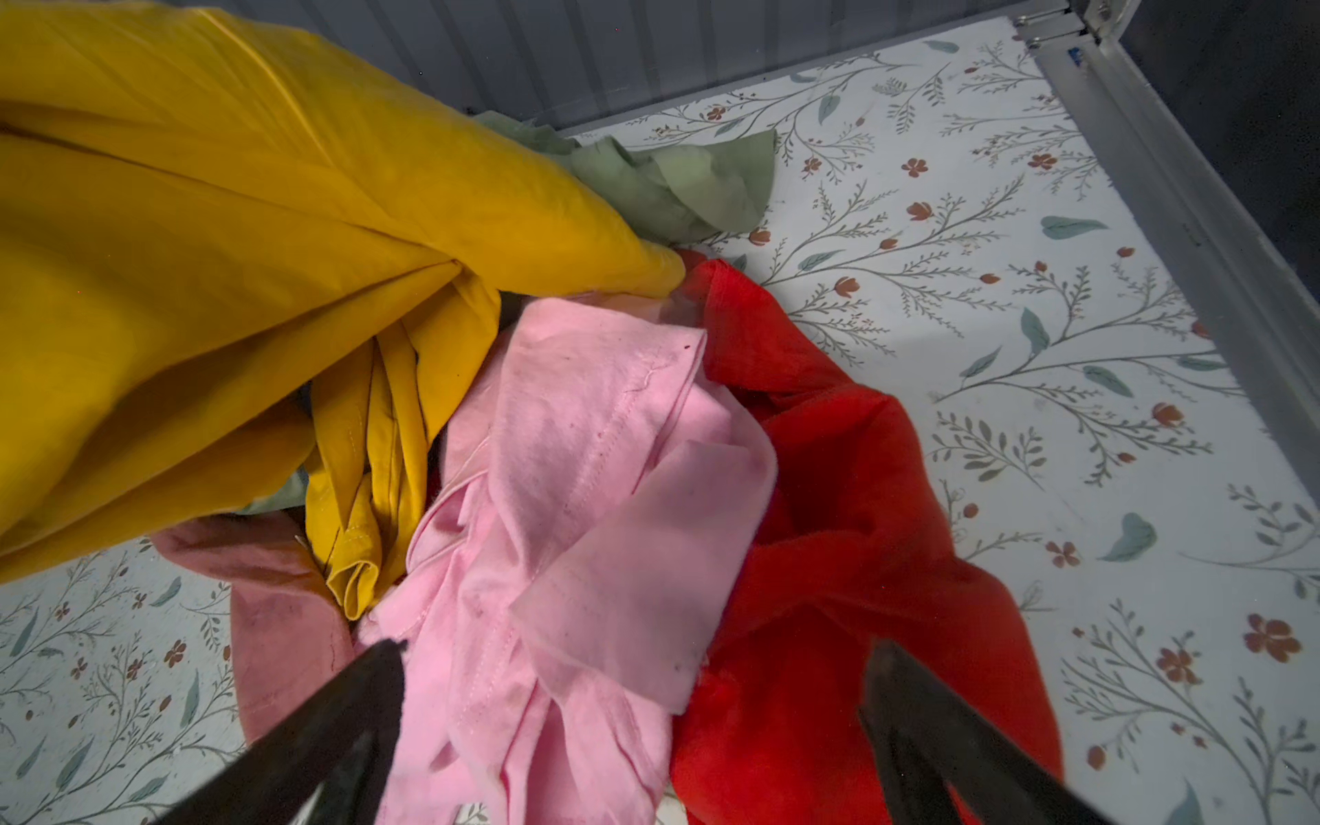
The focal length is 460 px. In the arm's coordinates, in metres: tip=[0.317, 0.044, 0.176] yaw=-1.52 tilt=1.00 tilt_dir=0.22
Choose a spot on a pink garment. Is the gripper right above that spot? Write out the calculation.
Pink garment: at (616, 522)
Spot straight below the gripper: (673, 671)
Gap right in the picture ≈ -0.015 m
Gap up in the picture ≈ 0.039 m
Picture right, in the arm's axes = (cos(yaw), sin(yaw)) = (cos(-1.52), sin(-1.52)) = (0.051, -0.999)
Picture up, in the arm's axes = (-sin(yaw), cos(yaw)) = (0.999, 0.051)
Move = gap right · picture right + gap up · picture up = -0.015 · (0.051, -0.999) + 0.039 · (0.999, 0.051) = (0.038, 0.017) m
Target = tip + move = (0.317, 0.044) + (0.038, 0.017) = (0.355, 0.061) m
Distance to move = √(0.038² + 0.017²) = 0.042 m
Lined up (within 0.02 m)? 0.042 ≥ 0.02, so no
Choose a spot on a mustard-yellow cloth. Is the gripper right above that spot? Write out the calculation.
Mustard-yellow cloth: at (263, 225)
Spot straight below the gripper: (673, 671)
Gap right in the picture ≈ -0.116 m
Gap up in the picture ≈ 0.122 m
Picture right, in the arm's axes = (cos(yaw), sin(yaw)) = (cos(-1.52), sin(-1.52)) = (0.051, -0.999)
Picture up, in the arm's axes = (-sin(yaw), cos(yaw)) = (0.999, 0.051)
Move = gap right · picture right + gap up · picture up = -0.116 · (0.051, -0.999) + 0.122 · (0.999, 0.051) = (0.116, 0.122) m
Target = tip + move = (0.317, 0.044) + (0.116, 0.122) = (0.433, 0.166) m
Distance to move = √(0.116² + 0.122²) = 0.168 m
Lined up (within 0.02 m)? 0.168 ≥ 0.02, so no
